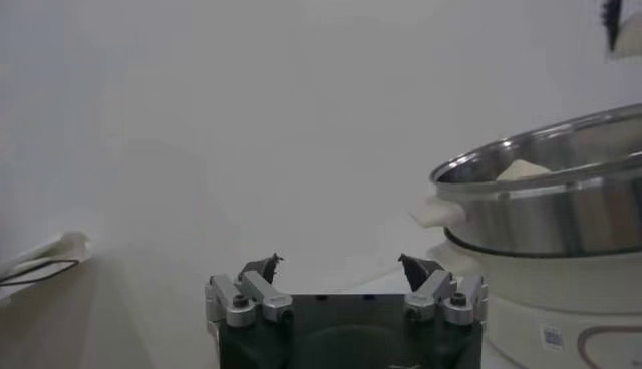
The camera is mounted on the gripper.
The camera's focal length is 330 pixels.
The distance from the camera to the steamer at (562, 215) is 26.6 centimeters.
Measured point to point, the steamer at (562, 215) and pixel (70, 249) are 73.6 centimeters apart.
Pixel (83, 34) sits 57.4 centimeters from the camera.
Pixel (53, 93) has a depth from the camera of 58.2 centimeters.
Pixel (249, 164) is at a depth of 63.8 centimeters.
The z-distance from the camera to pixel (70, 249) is 59.4 centimeters.
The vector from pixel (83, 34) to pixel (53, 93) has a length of 11.8 centimeters.
